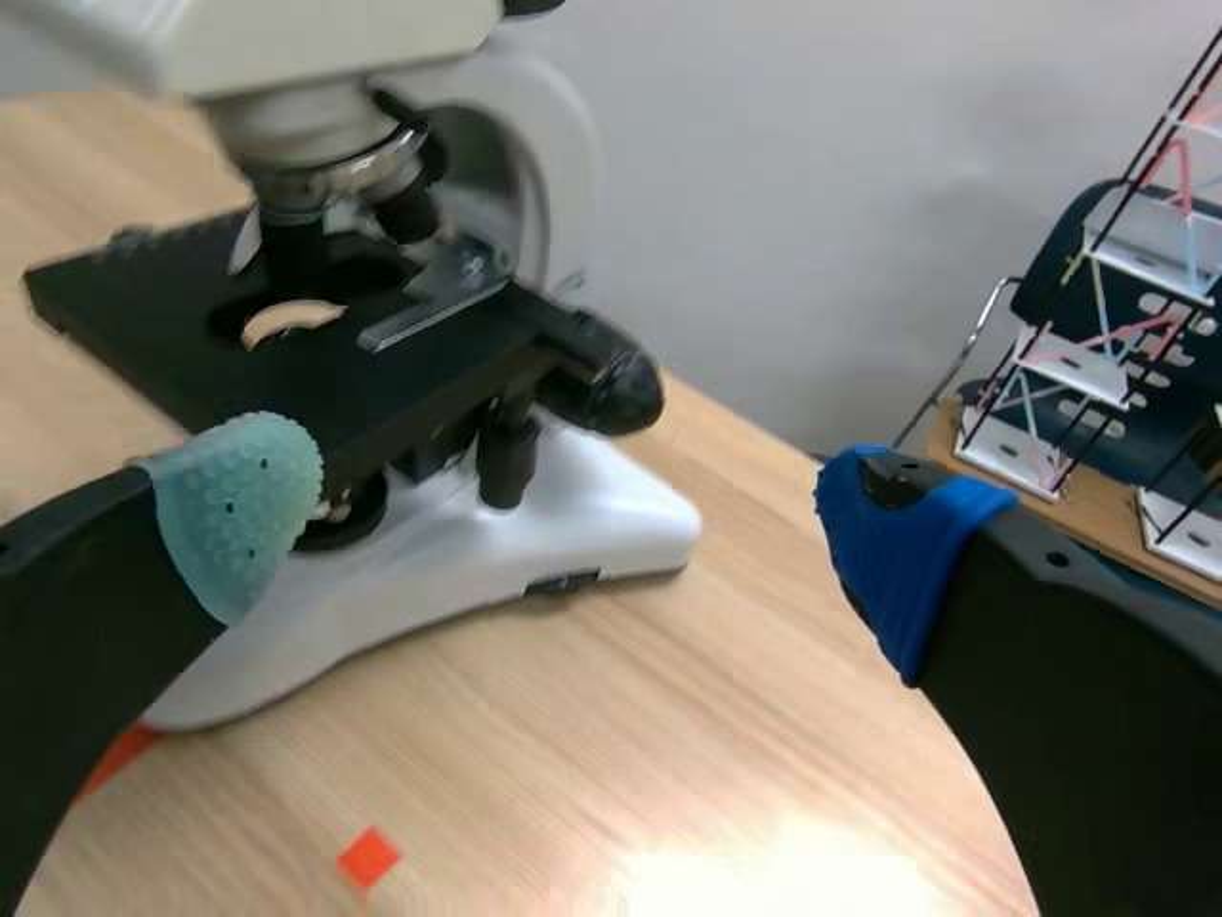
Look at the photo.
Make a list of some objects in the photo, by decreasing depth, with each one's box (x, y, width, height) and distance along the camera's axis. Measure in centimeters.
- white tiered rack: [955, 31, 267, 548]; 93.8 cm
- red square sticker: [338, 827, 63, 63]; 31.2 cm
- white microscope: [2, 0, 699, 730]; 29.2 cm

